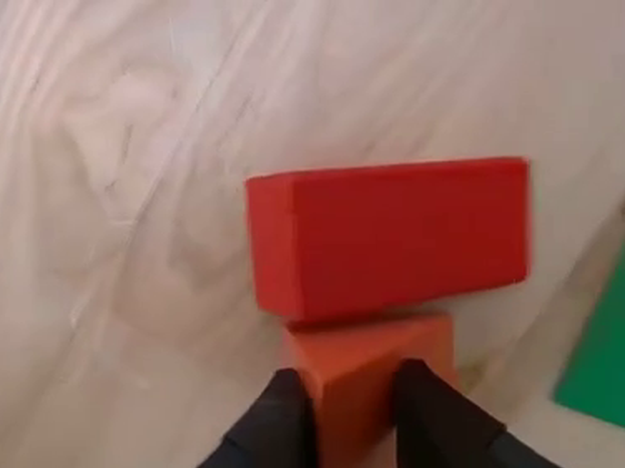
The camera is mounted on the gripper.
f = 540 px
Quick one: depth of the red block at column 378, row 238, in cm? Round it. 10cm or so.
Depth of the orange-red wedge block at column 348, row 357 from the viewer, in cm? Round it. Its depth is about 9cm.
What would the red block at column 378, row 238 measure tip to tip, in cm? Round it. Maybe 6cm.
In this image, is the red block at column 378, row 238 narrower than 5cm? yes
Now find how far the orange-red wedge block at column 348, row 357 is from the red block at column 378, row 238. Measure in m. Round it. It comes to 0.02m.
